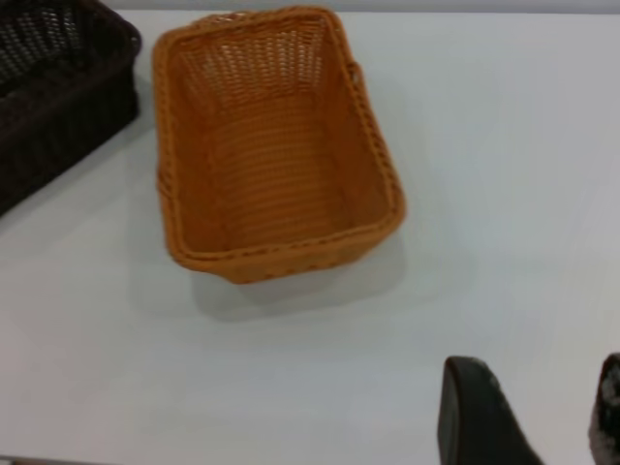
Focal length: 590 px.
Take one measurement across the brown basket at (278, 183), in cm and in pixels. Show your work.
Real size ≈ 19.6 cm
Opposite edges: (160, 162), (375, 122)
Apparent size = √((375 - 160)² + (162 - 122)²) = 219 px
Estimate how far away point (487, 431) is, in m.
0.094
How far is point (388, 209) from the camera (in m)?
0.471
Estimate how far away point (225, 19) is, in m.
0.625
